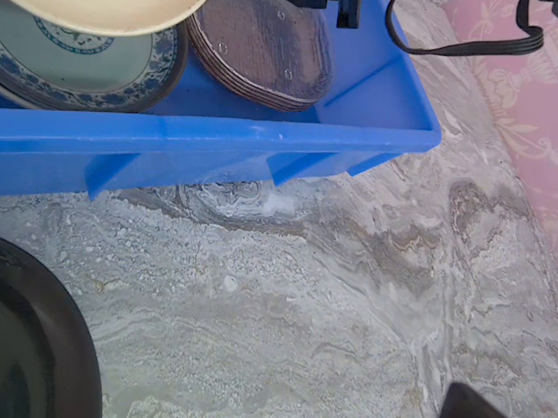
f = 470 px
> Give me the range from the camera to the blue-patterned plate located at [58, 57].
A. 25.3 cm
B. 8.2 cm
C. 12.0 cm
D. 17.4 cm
A
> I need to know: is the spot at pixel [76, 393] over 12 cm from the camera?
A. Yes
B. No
A
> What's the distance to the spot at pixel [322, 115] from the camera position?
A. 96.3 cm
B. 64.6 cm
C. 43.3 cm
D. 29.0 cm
C
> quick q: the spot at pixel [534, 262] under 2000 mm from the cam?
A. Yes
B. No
A
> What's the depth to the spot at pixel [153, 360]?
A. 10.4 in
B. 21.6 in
A
